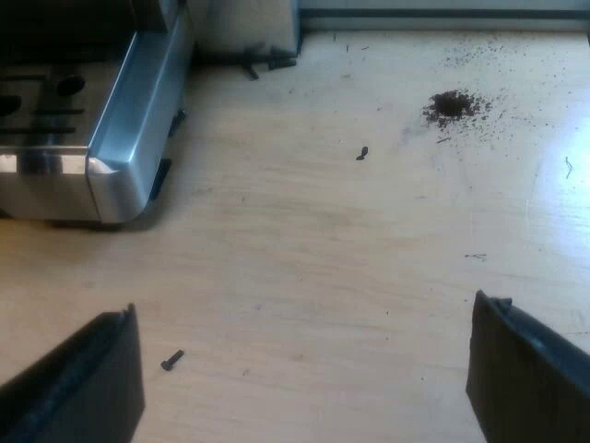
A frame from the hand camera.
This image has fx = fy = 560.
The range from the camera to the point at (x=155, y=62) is thirty-seven centimetres.
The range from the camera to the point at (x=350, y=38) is forty-seven centimetres.
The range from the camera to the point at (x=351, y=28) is forty-six centimetres.
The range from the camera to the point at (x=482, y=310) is ten centimetres.
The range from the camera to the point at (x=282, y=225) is thirty-seven centimetres.
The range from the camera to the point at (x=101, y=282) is thirty-five centimetres.
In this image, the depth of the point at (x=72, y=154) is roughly thirty-two centimetres.
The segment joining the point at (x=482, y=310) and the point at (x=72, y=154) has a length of twenty-eight centimetres.
